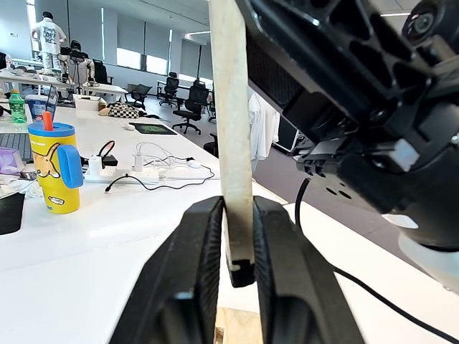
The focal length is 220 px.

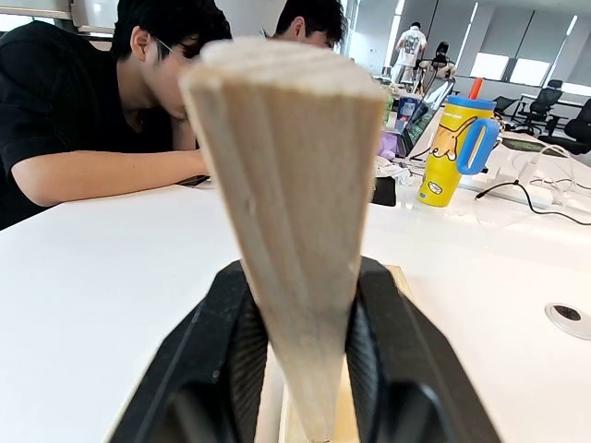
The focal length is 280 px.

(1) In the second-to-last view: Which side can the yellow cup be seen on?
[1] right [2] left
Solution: [2]
